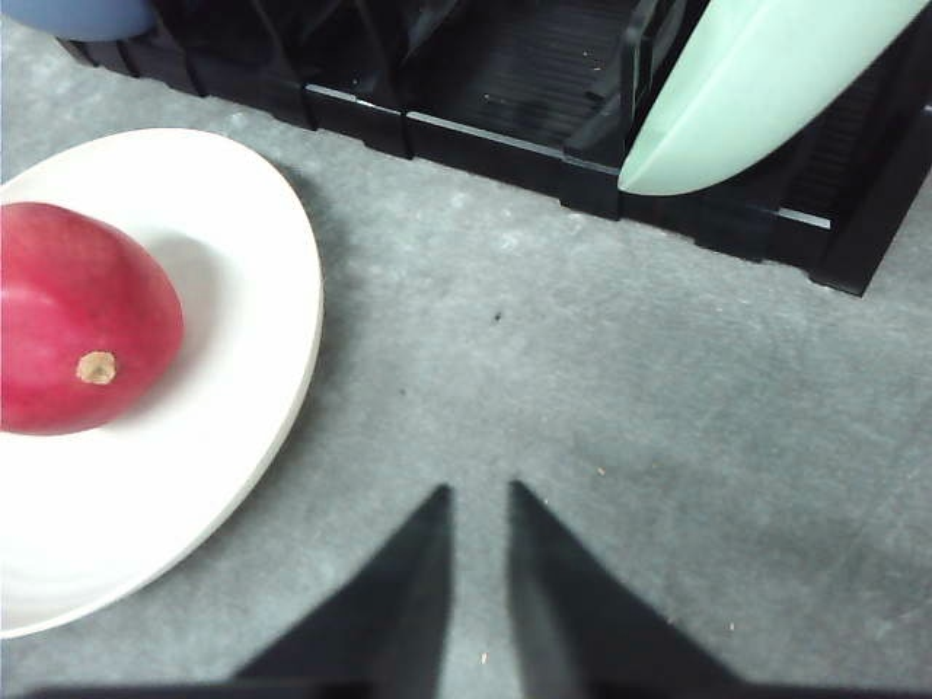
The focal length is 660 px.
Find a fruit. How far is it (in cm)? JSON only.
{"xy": [79, 321], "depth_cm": 19.9}
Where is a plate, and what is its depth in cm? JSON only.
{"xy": [261, 291], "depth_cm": 26.2}
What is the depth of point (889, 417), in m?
0.192
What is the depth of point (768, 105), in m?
0.128
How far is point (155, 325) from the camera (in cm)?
22.1
